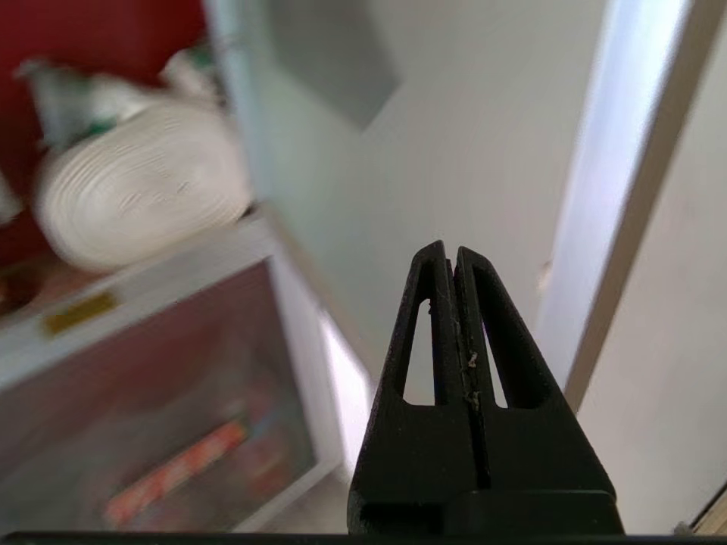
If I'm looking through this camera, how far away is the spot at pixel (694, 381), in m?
0.425 m

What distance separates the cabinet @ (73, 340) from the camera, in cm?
70.1 cm

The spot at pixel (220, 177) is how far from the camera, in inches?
30.0 in

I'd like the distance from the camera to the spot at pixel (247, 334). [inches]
35.7 in

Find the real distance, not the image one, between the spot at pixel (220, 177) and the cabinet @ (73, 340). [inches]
11.8 in

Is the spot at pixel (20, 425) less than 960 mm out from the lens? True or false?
true

